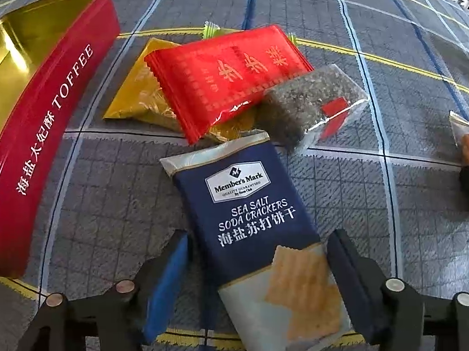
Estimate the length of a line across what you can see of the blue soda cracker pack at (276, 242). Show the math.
Physical size ≈ 5.2 cm
Edges: (209, 271), (314, 227)
Apparent size = √((314 − 209)² + (271 − 227)²) = 114 px
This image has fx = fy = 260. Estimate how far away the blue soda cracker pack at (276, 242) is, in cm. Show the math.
Depth = focal length × physical size ÷ apparent size = 260 × 5.2 ÷ 114 = 11.9 cm
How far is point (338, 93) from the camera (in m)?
0.146
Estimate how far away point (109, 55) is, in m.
0.181
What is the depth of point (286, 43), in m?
0.173
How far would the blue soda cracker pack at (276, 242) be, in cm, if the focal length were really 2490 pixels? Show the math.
Depth = focal length × physical size ÷ apparent size = 2490 × 5.2 ÷ 114 = 113.6 cm
